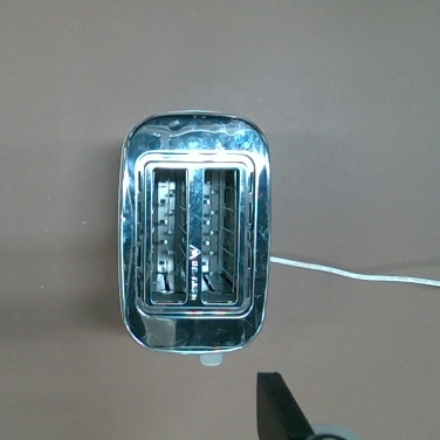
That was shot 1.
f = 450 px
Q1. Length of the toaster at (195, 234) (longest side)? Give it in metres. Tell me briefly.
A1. It's 0.245 m long.

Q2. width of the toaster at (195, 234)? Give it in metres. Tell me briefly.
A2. That'd be about 0.155 m.

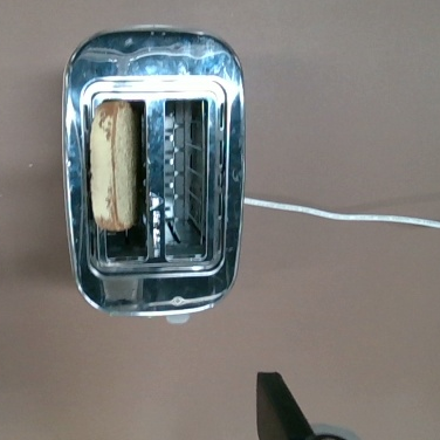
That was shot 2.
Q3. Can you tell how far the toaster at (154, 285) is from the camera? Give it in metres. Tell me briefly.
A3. Depth: 0.400 m.

